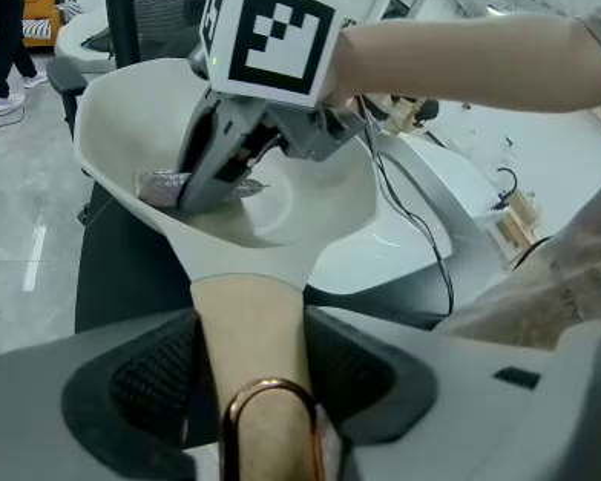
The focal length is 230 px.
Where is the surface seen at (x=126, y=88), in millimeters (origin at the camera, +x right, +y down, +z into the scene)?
(-181, -159, 166)

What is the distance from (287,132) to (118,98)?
0.191m

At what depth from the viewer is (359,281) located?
0.942 feet

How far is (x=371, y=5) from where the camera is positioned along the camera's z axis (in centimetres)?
257.0

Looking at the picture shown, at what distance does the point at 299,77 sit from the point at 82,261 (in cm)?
21.9

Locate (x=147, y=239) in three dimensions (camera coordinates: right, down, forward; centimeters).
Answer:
(-13.8, 0.4, 18.4)

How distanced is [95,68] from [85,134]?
250.9 cm

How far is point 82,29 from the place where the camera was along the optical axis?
1.003 m

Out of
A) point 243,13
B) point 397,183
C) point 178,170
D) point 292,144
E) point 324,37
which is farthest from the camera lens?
point 397,183

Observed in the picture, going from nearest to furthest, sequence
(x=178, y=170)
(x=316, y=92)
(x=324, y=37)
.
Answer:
(x=324, y=37)
(x=316, y=92)
(x=178, y=170)

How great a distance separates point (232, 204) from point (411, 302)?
0.855ft

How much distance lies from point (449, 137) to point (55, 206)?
517.5 cm

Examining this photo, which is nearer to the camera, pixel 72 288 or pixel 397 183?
pixel 397 183

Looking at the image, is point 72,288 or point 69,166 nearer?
point 72,288

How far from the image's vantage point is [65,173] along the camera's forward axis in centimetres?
79.9

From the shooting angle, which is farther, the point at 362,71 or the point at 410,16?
the point at 410,16

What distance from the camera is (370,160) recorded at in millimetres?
257

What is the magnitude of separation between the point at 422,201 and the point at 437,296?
0.845ft

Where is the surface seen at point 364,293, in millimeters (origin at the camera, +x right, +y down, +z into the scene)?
(75, 63, 278)

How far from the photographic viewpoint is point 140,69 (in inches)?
6.97

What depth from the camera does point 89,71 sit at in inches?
47.87

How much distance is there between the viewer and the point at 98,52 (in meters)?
1.183

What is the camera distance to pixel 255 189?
0.722 feet
